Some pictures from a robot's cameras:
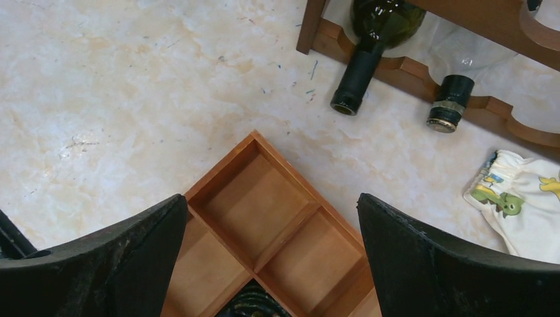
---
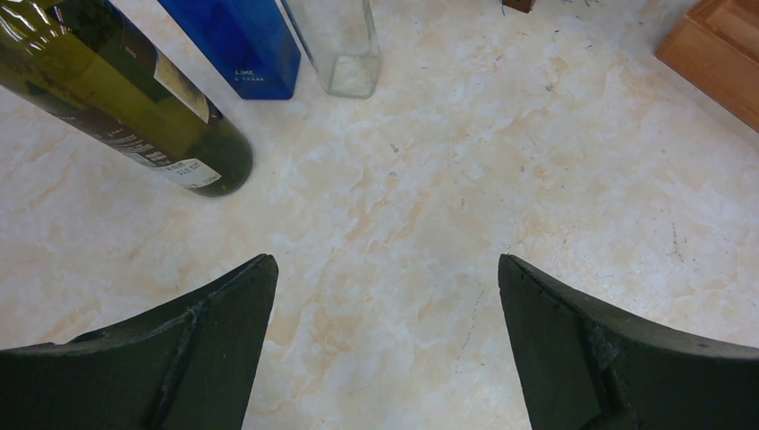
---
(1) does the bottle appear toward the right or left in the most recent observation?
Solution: left
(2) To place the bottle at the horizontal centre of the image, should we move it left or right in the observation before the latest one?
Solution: left
